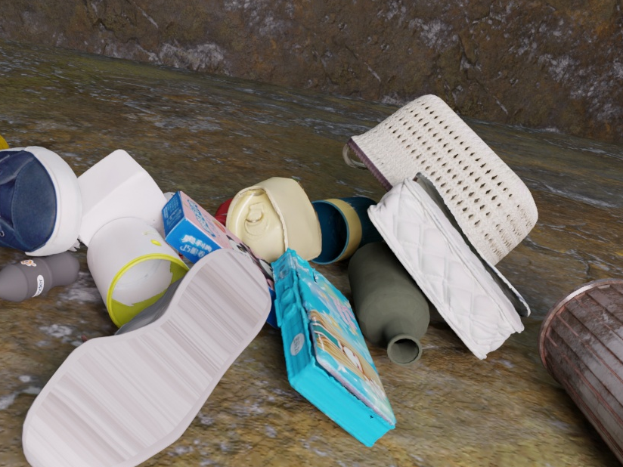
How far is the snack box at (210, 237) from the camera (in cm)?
70.5
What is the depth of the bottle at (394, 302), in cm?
71.7
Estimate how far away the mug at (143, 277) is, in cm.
66.2
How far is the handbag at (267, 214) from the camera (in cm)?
82.5
